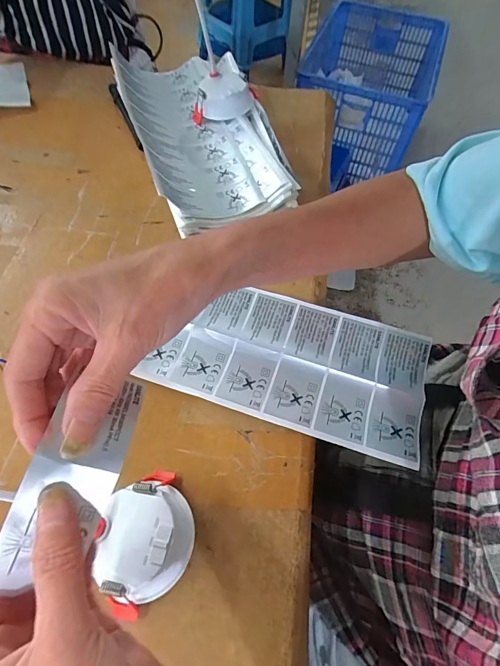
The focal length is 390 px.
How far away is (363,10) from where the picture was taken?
168.0cm

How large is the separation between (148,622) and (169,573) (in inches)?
1.41

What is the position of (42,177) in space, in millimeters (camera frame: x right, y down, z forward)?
(-249, -187, 463)

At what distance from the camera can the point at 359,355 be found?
35.3 centimetres

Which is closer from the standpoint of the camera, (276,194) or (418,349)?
(418,349)

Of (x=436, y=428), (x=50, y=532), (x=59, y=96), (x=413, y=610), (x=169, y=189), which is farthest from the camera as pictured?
(x=59, y=96)

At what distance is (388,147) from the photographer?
59.50 inches

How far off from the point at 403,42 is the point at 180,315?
90.38 inches

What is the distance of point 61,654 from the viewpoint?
140 mm

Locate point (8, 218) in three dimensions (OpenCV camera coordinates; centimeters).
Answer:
(-26.5, -12.6, 42.3)

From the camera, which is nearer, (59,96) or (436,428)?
(436,428)

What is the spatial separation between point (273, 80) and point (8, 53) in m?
2.031

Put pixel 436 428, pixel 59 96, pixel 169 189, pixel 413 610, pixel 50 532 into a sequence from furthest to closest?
pixel 59 96, pixel 169 189, pixel 436 428, pixel 413 610, pixel 50 532

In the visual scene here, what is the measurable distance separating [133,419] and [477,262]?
26.4 centimetres

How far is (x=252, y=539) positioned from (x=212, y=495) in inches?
1.63

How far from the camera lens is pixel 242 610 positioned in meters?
0.252

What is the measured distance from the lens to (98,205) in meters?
0.437

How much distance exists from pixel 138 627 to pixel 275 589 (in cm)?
9.1

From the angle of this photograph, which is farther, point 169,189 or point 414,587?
point 169,189

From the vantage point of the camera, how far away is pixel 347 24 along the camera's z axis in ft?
5.565

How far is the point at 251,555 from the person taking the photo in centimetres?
26.8

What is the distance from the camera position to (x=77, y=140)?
0.494 metres

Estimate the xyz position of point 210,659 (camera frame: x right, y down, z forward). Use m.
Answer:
(-0.025, 0.203, 0.240)
